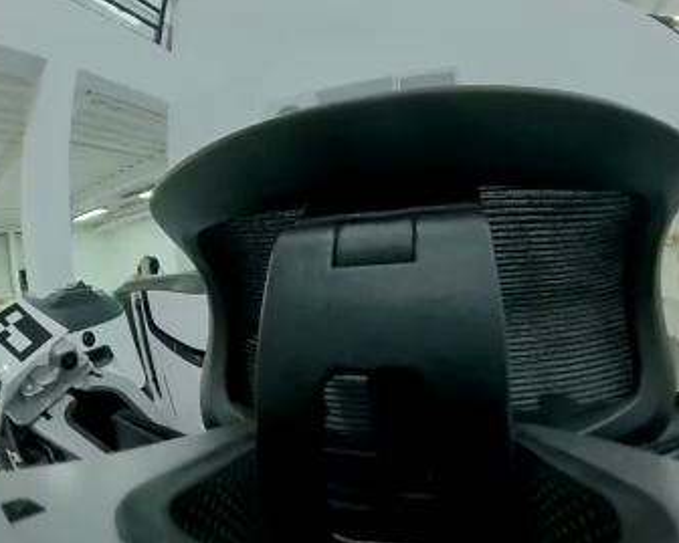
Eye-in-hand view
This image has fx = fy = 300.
Tell me the distance from the viewpoint to pixel (471,79).
1.24 meters.
depth of pixel (625,99)
1.05 meters.
camera to pixel (176,386) distance pls
1.44 meters.
Could you tell me how far apart pixel (118,166) and pixel (471,79) really are?
4.64 meters.
For the log: distance between pixel (217,61) and pixel (174,77)?
0.52 meters.
